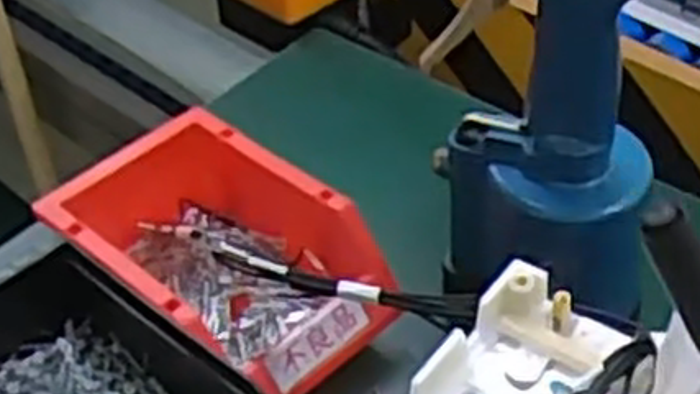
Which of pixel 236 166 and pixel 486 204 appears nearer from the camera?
pixel 486 204

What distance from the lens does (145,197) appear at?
0.659m

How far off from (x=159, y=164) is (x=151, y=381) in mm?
131

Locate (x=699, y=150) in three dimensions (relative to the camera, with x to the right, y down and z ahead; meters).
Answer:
(0.230, -0.031, 0.764)

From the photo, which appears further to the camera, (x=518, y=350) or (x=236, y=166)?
(x=236, y=166)

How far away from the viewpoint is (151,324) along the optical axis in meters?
0.563

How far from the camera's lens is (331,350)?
0.586m

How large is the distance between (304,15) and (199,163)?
24.9 centimetres

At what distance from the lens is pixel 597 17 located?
480mm

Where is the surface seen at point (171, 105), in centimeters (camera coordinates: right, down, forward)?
(-21.8, -11.2, 149.0)

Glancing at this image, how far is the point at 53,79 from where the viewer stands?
1577 mm

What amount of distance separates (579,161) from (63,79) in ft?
3.728

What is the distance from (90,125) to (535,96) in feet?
3.617

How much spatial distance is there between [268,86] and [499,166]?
351mm

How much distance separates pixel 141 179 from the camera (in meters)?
0.657

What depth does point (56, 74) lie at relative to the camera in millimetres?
1557

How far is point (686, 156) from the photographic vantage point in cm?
78.3

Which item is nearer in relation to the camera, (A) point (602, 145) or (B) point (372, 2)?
(A) point (602, 145)

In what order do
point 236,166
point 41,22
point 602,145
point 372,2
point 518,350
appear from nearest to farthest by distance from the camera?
point 518,350 < point 602,145 < point 236,166 < point 372,2 < point 41,22

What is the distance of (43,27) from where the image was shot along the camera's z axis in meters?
1.711

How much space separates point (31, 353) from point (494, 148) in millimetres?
249

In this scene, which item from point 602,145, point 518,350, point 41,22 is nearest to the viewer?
point 518,350

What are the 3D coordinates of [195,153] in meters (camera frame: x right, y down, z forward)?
(-0.084, -0.024, 0.661)
